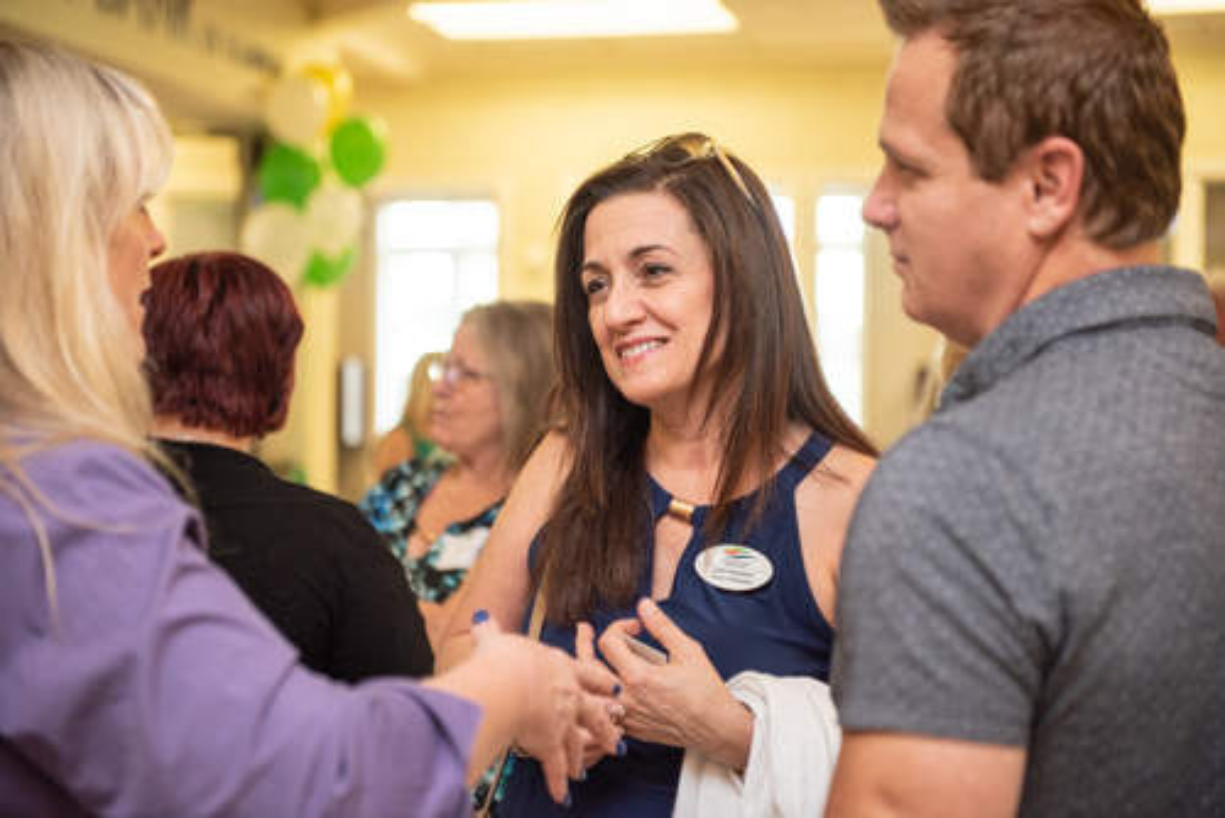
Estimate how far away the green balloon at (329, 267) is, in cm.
705.5
